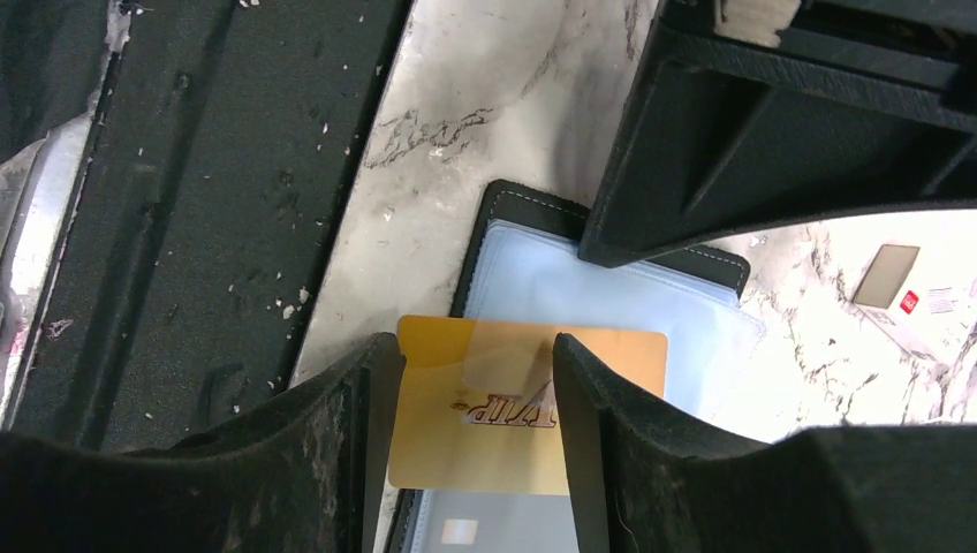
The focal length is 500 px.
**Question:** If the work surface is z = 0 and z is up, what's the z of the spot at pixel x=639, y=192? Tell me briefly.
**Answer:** Relative to the work surface, the height of the spot at pixel x=639, y=192 is 38 millimetres.

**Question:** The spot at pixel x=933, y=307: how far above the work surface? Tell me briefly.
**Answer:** The spot at pixel x=933, y=307 is 16 millimetres above the work surface.

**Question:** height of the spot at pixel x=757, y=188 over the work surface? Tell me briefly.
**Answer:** Relative to the work surface, the height of the spot at pixel x=757, y=188 is 57 millimetres.

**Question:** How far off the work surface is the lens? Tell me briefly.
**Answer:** The camera is 152 millimetres above the work surface.

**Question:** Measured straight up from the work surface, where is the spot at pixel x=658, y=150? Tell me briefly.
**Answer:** The spot at pixel x=658, y=150 is 49 millimetres above the work surface.

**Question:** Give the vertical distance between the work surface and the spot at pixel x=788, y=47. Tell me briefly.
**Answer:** Relative to the work surface, the height of the spot at pixel x=788, y=47 is 84 millimetres.

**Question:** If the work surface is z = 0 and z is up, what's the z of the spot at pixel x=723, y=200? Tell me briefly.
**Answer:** Measured up from the work surface, the spot at pixel x=723, y=200 is at 51 millimetres.

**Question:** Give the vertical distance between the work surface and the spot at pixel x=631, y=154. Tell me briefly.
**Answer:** The spot at pixel x=631, y=154 is 45 millimetres above the work surface.

